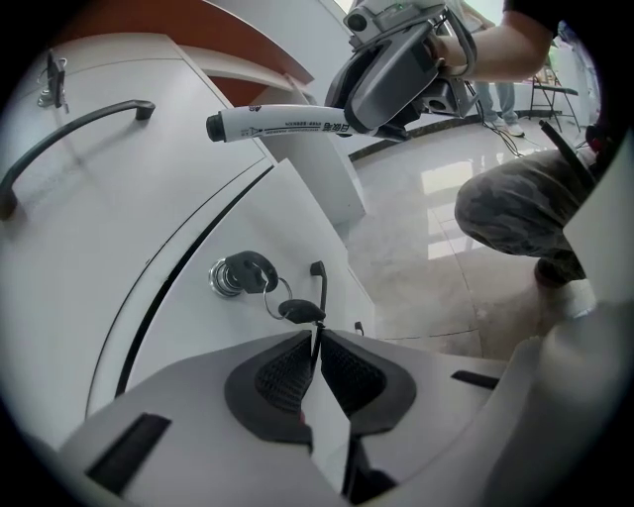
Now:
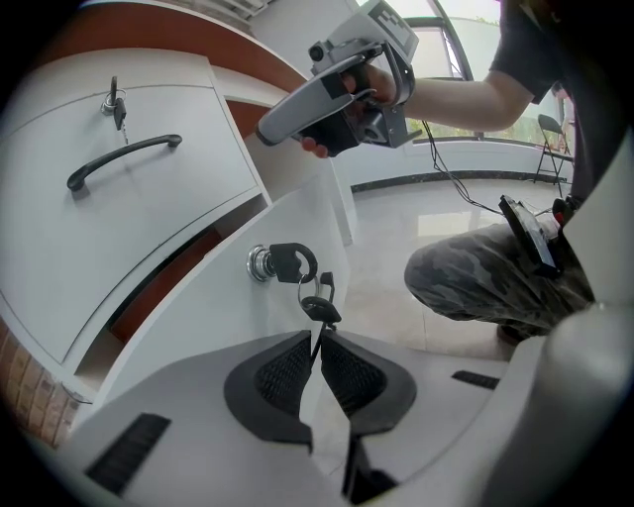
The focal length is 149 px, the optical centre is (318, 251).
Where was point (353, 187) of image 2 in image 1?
[350, 156]
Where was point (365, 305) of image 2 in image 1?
[400, 274]
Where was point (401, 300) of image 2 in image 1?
[436, 261]
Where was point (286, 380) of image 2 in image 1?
on the gripper
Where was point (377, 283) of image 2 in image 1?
[406, 248]
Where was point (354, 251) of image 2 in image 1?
[370, 220]
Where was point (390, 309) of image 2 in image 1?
[428, 272]
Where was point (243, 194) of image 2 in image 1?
[252, 161]
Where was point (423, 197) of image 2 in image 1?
[424, 154]
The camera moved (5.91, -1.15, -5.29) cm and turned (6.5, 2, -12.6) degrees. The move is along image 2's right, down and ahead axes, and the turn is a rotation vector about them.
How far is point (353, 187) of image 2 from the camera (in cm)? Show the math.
In image 1: (350, 156)
Lens distortion: too large to triangulate
Estimated depth: about 167.7 cm
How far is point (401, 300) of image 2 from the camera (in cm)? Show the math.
In image 1: (436, 261)
Lens distortion: too large to triangulate
Estimated depth: about 46.5 cm
